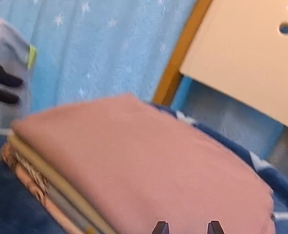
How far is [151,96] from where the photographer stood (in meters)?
0.694

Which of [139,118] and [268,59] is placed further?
[268,59]

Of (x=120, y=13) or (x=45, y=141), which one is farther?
(x=120, y=13)

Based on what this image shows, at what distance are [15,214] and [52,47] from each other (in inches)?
22.51

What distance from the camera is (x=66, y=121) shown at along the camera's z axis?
267 mm

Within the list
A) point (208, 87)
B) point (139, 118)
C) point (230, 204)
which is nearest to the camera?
point (230, 204)

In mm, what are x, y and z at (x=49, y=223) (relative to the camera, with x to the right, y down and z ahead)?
(-83, 84, 199)

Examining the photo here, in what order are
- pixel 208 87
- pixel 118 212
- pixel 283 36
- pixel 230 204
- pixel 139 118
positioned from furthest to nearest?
pixel 208 87 > pixel 283 36 > pixel 139 118 > pixel 230 204 > pixel 118 212

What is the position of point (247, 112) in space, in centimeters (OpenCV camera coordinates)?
(20.9, -1.3, 50.7)

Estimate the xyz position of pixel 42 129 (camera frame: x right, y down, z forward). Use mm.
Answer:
(-100, 9, 246)

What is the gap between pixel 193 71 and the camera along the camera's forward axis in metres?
0.548

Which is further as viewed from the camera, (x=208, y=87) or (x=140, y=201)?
(x=208, y=87)

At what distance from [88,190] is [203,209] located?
0.096 m

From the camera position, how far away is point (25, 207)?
0.682 feet

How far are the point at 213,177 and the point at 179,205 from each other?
6.2 cm

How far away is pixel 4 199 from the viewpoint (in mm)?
210

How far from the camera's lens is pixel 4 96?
288 millimetres

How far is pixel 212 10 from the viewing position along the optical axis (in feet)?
1.741

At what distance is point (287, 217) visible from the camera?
0.306 m

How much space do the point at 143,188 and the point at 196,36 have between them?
440 mm

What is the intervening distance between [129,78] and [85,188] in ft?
1.731

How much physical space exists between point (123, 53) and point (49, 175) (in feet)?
1.693

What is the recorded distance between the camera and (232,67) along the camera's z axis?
0.493 meters
